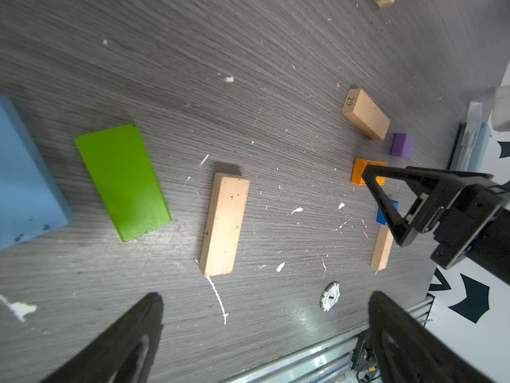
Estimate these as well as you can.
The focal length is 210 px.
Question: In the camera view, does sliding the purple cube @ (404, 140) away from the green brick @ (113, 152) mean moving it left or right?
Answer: right

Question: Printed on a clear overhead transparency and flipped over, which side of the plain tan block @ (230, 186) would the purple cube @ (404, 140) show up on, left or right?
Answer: left

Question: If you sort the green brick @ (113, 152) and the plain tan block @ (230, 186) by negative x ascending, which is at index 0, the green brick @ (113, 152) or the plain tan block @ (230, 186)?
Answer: the plain tan block

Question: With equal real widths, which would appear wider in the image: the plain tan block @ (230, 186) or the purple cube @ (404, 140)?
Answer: the plain tan block

